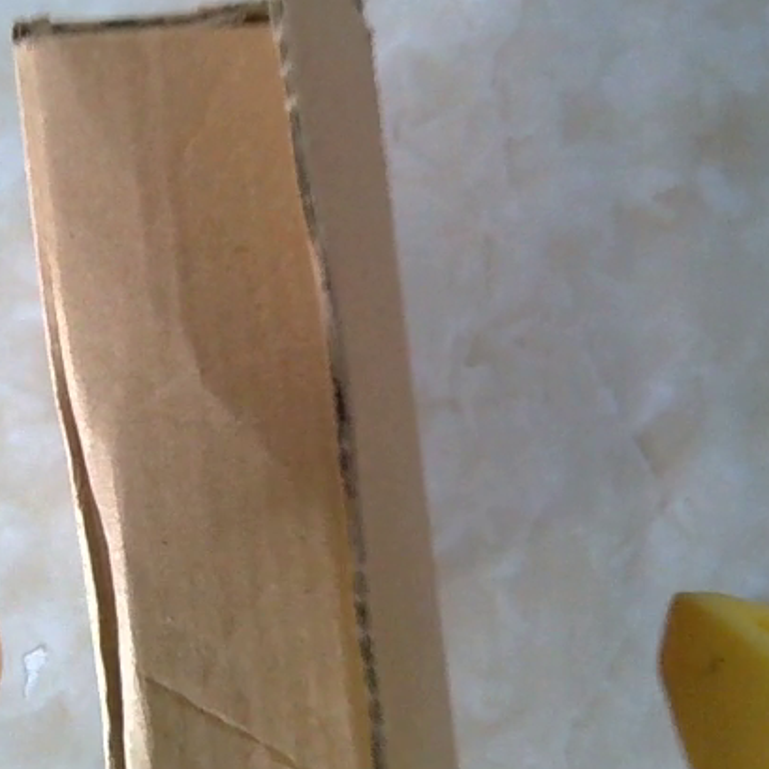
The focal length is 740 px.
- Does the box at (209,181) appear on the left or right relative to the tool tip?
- Left for the box at (209,181).
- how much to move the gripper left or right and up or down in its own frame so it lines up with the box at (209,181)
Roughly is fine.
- Go 2 centimeters left and 5 centimeters up.
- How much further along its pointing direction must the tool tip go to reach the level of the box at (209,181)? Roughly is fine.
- 3 centimeters from the fingertips.
